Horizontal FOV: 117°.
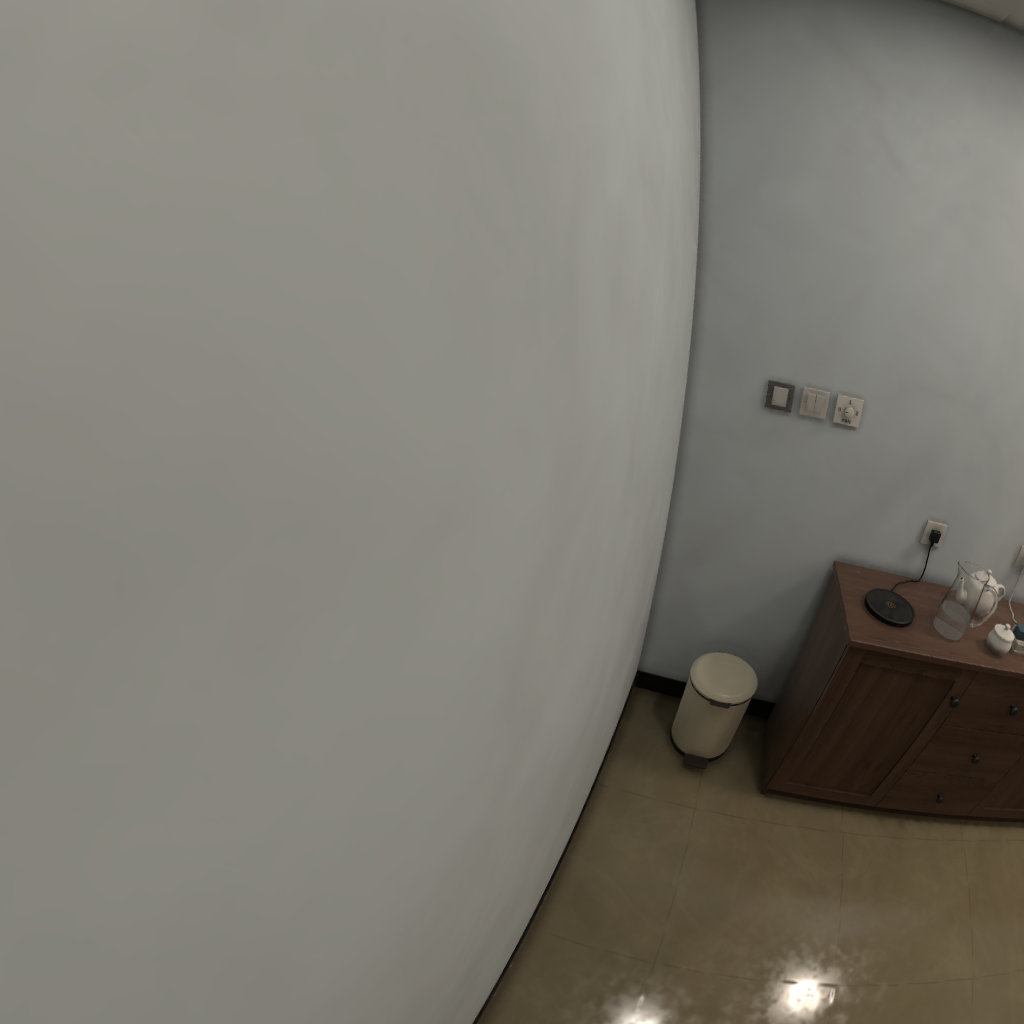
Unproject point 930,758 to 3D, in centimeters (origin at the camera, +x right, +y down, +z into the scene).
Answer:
(137.1, 80.8, 109.3)

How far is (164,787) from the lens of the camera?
0.371 ft

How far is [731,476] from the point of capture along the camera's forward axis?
1485mm

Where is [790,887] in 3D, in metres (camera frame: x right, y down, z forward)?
(0.904, 1.218, 1.125)

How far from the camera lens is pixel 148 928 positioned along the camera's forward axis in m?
0.10

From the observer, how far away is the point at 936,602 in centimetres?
117.8

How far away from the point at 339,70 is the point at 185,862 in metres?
0.28

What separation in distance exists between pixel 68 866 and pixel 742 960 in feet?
5.55

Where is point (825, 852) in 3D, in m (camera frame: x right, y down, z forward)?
(1.082, 1.175, 1.209)

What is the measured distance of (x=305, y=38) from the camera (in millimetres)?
96

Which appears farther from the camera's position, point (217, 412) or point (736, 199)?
point (736, 199)

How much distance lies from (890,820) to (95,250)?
2.27 m

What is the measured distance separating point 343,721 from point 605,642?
0.74m

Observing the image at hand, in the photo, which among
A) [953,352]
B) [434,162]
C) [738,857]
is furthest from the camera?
[738,857]

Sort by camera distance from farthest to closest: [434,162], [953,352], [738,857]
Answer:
[738,857]
[953,352]
[434,162]

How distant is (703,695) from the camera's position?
1.52 m

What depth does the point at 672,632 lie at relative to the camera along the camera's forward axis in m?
1.83

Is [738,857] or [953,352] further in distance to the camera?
[738,857]

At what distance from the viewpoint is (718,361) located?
1354mm

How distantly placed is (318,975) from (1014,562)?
2050 millimetres

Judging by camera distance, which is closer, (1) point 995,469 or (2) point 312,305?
(2) point 312,305

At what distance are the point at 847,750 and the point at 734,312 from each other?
1.41 m

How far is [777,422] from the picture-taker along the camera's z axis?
4.424 ft
